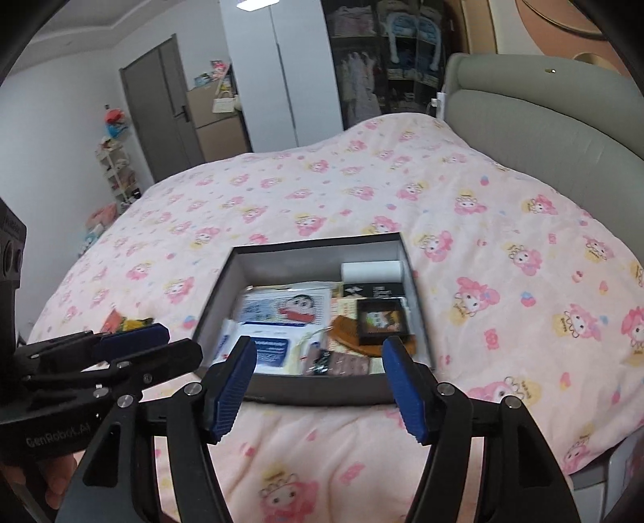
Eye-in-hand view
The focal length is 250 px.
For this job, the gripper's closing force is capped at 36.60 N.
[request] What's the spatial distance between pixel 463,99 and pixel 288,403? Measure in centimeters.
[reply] Looks like 139.2 centimetres.
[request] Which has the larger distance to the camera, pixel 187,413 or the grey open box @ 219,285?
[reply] I think the grey open box @ 219,285.
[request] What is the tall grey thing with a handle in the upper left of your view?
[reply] It is a closed door.
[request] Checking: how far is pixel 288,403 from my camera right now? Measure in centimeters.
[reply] Roughly 30.8 centimetres.
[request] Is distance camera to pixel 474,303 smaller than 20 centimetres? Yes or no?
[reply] no
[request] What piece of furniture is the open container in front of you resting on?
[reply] A bed.
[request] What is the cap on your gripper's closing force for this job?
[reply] 36.60 N.
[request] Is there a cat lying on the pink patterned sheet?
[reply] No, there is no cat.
